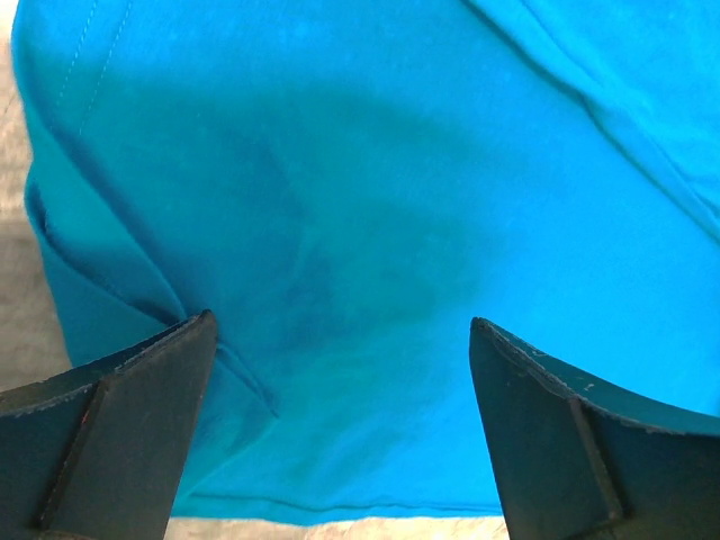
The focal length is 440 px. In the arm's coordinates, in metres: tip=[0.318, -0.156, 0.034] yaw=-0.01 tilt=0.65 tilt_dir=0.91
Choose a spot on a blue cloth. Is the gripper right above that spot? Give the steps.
Blue cloth: at (353, 177)
Where the gripper would land: (318, 299)
Error right in the picture ≈ 0.014 m
Error up in the picture ≈ 0.046 m
Picture right, in the arm's axes = (cos(yaw), sin(yaw)) = (cos(-0.01), sin(-0.01)) = (1.000, -0.010)
Picture up, in the arm's axes = (-sin(yaw), cos(yaw)) = (0.010, 1.000)
Move = error right * picture right + error up * picture up = 0.014 * (1.000, -0.010) + 0.046 * (0.010, 1.000) = (0.014, 0.046) m
Goal = tip + move = (0.318, -0.156) + (0.014, 0.046) = (0.332, -0.110) m
Distance to move = sqrt(0.014^2 + 0.046^2) = 0.048 m
Lined up (within 0.02 m)? 0.048 >= 0.02, so no
